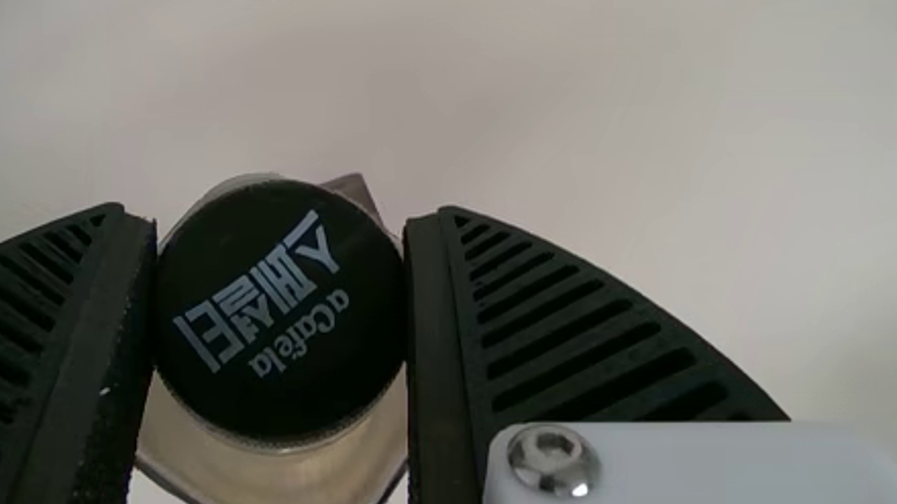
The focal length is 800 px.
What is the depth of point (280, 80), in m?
0.36
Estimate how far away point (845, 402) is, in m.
0.33
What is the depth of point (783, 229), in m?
0.36
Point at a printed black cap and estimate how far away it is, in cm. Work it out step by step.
Pixel: (282, 282)
Edge pixels: (279, 180), (279, 441)
Apparent size = 441 − 180 = 261 px
Actual size ≈ 3.7 cm
Depth = focal length × actual size ÷ apparent size = 800 × 3.7 ÷ 261 = 11.3 cm
